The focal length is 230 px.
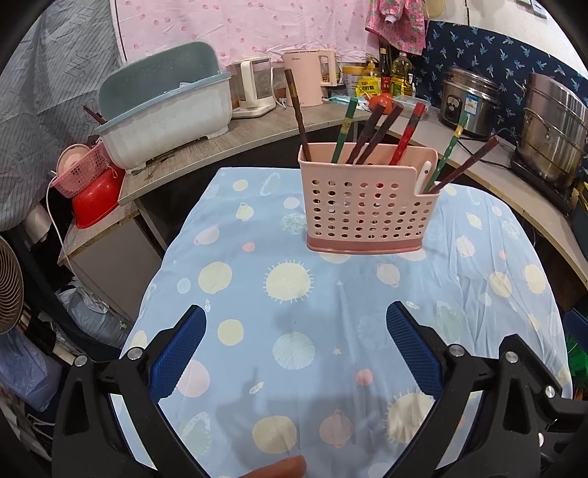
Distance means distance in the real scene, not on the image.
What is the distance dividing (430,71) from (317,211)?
3.926 ft

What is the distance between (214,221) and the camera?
0.399 meters

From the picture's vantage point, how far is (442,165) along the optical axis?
25.2cm

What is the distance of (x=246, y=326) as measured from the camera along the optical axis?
26.2cm

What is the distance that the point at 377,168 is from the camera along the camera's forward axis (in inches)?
8.93

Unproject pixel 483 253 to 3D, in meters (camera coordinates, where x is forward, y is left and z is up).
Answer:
(0.287, -0.324, -0.024)

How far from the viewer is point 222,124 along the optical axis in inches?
22.38

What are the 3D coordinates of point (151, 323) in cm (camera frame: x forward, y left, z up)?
(26.3, 20.5, -12.1)

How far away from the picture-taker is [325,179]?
0.829 ft

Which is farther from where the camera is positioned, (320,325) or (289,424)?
(320,325)

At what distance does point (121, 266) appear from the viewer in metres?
0.563

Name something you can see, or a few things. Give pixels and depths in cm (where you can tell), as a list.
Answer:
- pink perforated utensil holder [368, 206]: 26.8 cm
- dish-drainer tub [165, 107]: 43.0 cm
- blue patterned tablecloth [331, 294]: 28.5 cm
- white utensil [425, 173]: 27.3 cm
- rice cooker [467, 99]
- steel steamer pot [551, 129]

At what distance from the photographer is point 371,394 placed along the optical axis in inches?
7.46

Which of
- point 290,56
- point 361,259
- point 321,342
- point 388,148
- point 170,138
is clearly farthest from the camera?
point 290,56

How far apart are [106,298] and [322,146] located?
853 millimetres

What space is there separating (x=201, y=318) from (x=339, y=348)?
188 mm

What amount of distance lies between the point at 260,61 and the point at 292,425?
906mm

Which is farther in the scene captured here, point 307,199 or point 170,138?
point 170,138
